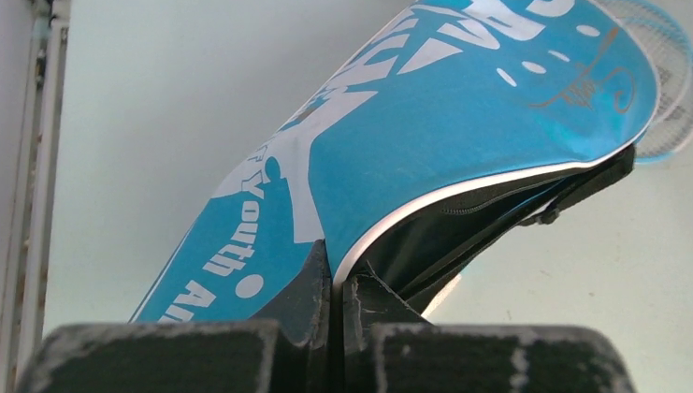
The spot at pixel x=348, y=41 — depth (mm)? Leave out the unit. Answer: 516
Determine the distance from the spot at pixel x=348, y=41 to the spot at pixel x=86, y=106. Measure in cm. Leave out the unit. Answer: 31.9
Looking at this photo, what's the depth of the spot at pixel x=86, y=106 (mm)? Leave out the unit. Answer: 449
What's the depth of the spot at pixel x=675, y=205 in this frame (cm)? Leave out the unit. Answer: 50.5
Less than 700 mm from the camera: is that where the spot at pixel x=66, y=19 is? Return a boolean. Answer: True
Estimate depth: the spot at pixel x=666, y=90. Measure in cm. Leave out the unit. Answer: 54.9
